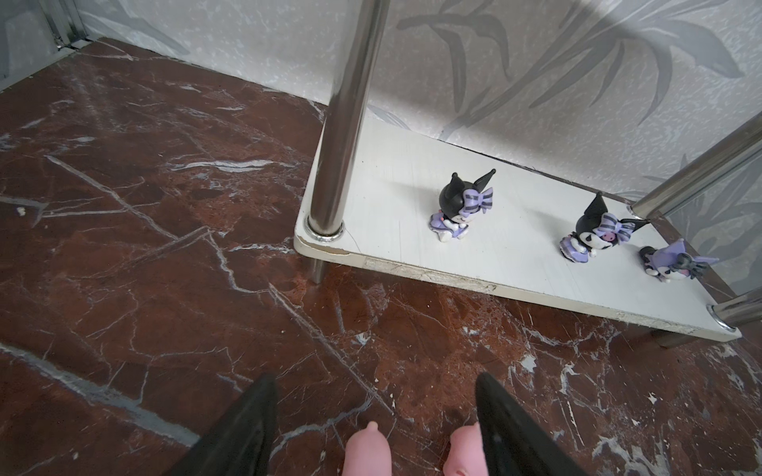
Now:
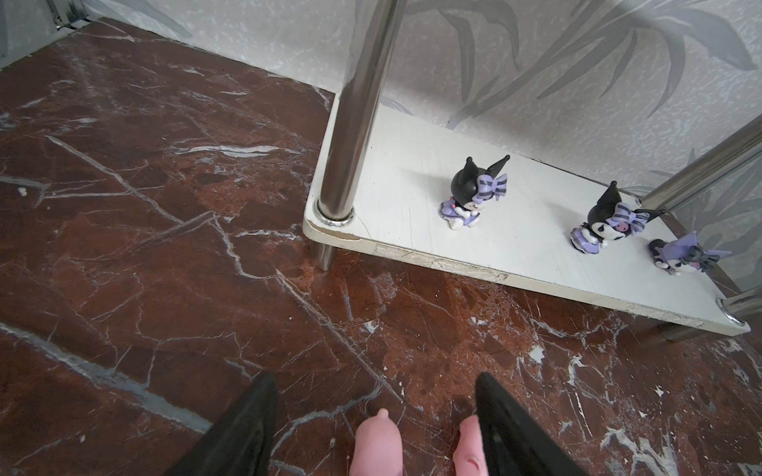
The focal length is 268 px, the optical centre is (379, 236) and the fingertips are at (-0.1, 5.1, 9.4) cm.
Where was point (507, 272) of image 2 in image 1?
[496, 283]
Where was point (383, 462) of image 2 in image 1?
[373, 474]
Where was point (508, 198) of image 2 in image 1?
[496, 209]
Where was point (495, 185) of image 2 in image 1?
[481, 199]
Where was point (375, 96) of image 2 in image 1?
[358, 114]
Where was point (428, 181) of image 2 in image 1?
[418, 194]
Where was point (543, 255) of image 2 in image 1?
[533, 265]
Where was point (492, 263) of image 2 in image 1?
[481, 274]
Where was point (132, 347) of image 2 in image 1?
[126, 363]
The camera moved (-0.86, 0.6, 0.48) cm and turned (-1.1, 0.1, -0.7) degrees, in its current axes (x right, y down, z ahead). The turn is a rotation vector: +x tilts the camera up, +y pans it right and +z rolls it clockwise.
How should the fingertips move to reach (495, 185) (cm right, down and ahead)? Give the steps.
In image 1: (481, 199)
Lens distortion: small
With the camera's turn undone = (481, 199) rotated by (1.1, -0.1, 0.7) degrees = (481, 195)
Shift in x = 481 - 495 = -14 px
Pixels from centre = 481 - 379 = 102 px
Depth = (focal length * move right - pixels from centre * move ahead) / shift = (268 * (-0.86) - 102 * 0.48) / (-14) = (-230.48 - 48.96) / (-14) = -279.44 / (-14) = 20.0 cm
Right of the camera: about 8.6 cm
Down from the camera: about -3.5 cm
From the fingertips = (right, down, depth) - fingertips = (8.6, -3.5, 20.0) - (-0.1, 5.1, 9.4) = (8.7, -8.6, 10.6) cm
Between the fingers? no
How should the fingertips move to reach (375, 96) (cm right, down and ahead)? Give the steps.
In image 1: (358, 114)
Lens distortion: small, but non-square pixels can throw off triangulation
Depth by eye: about 12.8 cm
Right of the camera: about -0.2 cm
Down from the camera: about -6.3 cm
From the fingertips = (right, down, depth) - fingertips = (-0.2, -6.3, 12.8) - (-0.1, 5.1, 9.4) = (-0.1, -11.4, 3.4) cm
Between the fingers? no
